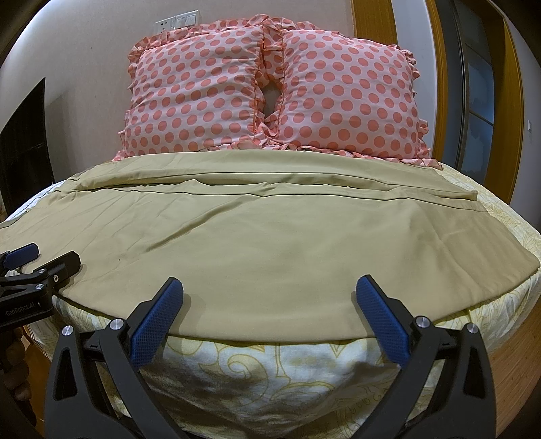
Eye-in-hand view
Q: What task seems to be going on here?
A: The robot seems to be making the bed by spreading or straightening a tan cover on it.
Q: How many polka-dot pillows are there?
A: There are two polka-dot pillows.
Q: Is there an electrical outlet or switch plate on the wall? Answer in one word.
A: Yes
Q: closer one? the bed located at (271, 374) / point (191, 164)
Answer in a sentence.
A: Of the bed located at (271, 374) and point (191, 164), nearest the camera position is the bed located at (271, 374).
